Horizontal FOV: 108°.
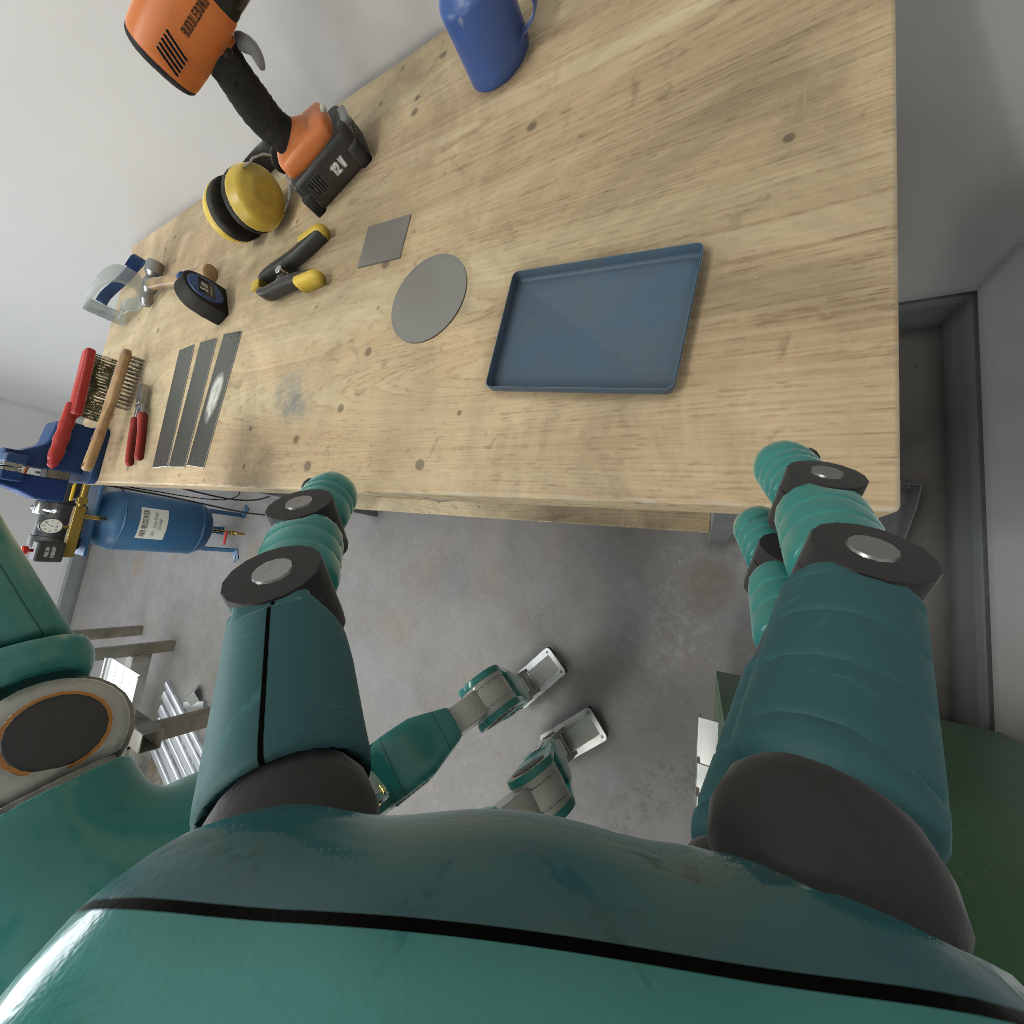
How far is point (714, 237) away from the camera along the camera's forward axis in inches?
11.54

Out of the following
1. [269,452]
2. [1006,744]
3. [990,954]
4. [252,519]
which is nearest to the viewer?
[990,954]

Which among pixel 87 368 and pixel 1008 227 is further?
pixel 87 368

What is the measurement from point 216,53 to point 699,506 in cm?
71.4

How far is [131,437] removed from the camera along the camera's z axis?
0.74 metres

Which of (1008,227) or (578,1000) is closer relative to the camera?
(578,1000)

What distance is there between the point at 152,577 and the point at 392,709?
229.9 centimetres

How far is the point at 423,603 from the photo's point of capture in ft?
4.83

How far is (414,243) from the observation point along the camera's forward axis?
0.46 metres

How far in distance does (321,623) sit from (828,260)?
1.211 feet

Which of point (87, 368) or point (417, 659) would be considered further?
point (417, 659)

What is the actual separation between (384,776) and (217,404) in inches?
27.61

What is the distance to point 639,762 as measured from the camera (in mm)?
1041

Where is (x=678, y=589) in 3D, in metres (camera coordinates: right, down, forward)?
(0.481, 0.224, 1.070)

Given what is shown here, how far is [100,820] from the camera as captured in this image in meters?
0.30

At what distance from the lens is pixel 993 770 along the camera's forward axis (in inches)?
19.86

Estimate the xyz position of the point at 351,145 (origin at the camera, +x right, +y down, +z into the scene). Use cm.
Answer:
(-22.3, -50.9, 51.4)

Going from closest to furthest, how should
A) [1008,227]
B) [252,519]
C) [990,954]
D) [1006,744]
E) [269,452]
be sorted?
[990,954]
[269,452]
[1006,744]
[1008,227]
[252,519]

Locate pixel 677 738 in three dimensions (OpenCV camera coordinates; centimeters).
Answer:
(45.1, 61.7, 101.0)

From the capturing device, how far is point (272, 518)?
103mm

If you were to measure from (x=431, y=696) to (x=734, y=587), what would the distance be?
109.3cm

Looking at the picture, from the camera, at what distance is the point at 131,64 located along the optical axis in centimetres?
59.5

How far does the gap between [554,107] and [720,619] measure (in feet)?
3.56
